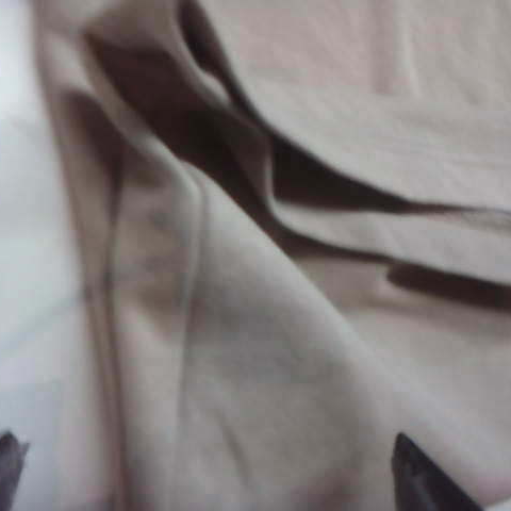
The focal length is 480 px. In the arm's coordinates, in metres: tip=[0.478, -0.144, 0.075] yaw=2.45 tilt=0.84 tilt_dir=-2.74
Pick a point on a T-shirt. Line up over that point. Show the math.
T-shirt: pixel (249, 350)
Spot straight below the gripper: (165, 434)
Offset right in the image ~ 0.020 m
Offset up in the image ~ 0.020 m
Image right, in the arm's axes = (cos(yaw), sin(yaw)) = (cos(2.45), sin(2.45)) = (-0.770, 0.638)
Image up, in the arm's axes = (-sin(yaw), cos(yaw)) = (-0.638, -0.770)
Move = offset right * image right + offset up * image up = 0.020 * (-0.770, 0.638) + 0.020 * (-0.638, -0.770) = (-0.028, -0.003) m
New position = tip + move = (0.478, -0.144) + (-0.028, -0.003) = (0.450, -0.147) m
Length of the move = sqrt((-0.028)**2 + (-0.003)**2) = 0.028 m
Lined up before the move (within 0.02 m)? 0.028 >= 0.02, so no
